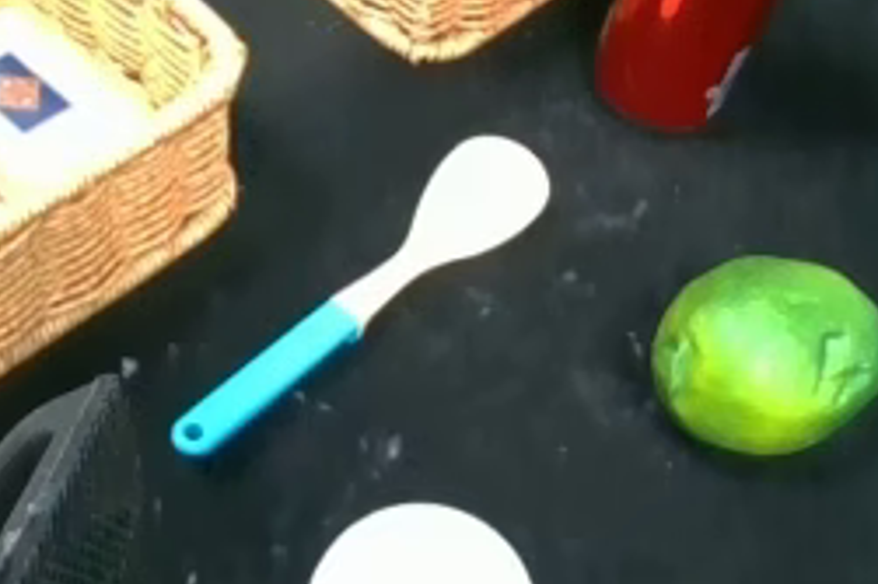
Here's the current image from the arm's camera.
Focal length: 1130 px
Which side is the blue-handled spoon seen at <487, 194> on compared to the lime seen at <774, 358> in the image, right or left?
left
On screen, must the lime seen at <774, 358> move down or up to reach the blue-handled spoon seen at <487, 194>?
up
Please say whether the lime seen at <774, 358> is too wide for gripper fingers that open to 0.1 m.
no
